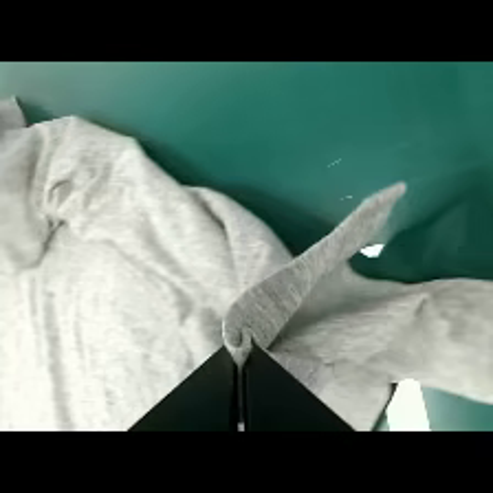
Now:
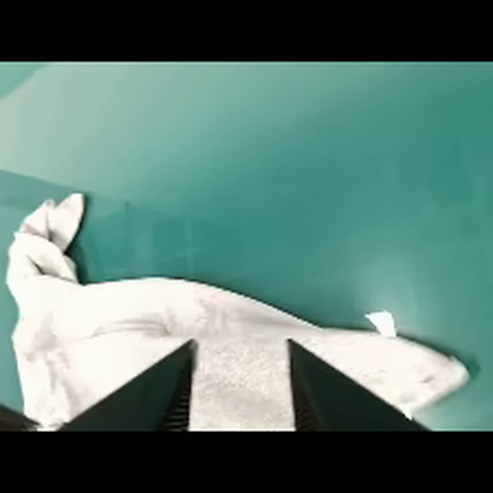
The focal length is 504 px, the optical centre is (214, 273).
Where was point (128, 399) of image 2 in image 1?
on the gripper
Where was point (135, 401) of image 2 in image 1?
on the gripper
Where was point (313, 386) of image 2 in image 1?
on the gripper
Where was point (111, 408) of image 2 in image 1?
on the gripper
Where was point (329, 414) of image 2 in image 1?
on the gripper
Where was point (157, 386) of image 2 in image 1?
on the gripper
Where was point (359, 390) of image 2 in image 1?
on the gripper
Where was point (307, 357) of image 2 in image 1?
on the gripper
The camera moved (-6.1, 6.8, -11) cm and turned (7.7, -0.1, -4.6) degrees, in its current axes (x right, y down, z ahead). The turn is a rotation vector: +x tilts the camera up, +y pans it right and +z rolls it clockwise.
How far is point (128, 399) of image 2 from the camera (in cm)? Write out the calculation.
Match in image 1: it moves with the camera, so can't triangulate
Depth by eye ≈ 11.9 cm
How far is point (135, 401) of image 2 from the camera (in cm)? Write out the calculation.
Match in image 1: it moves with the camera, so can't triangulate
Depth by eye ≈ 11.8 cm
